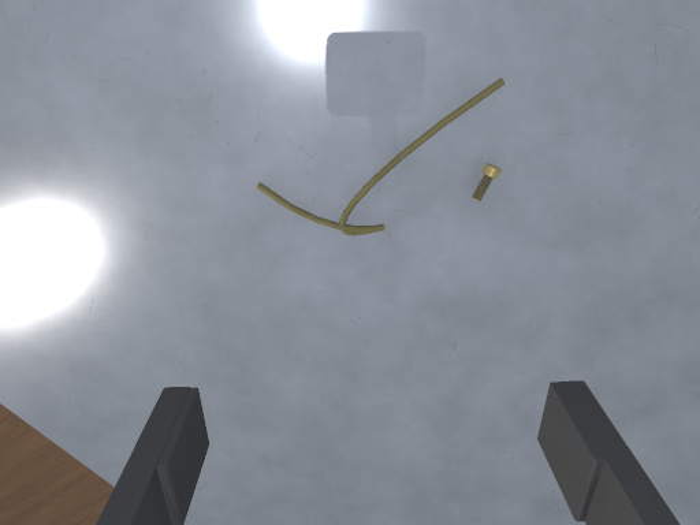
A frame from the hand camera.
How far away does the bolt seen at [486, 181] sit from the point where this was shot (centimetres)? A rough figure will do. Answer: 35 cm
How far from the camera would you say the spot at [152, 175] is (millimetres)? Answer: 350 mm
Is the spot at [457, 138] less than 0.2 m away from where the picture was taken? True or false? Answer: false
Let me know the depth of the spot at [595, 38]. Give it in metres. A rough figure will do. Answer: 0.32 m
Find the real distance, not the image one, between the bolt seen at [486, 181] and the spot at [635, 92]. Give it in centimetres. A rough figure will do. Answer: 12 cm
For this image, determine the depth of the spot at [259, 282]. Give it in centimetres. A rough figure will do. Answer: 39 cm
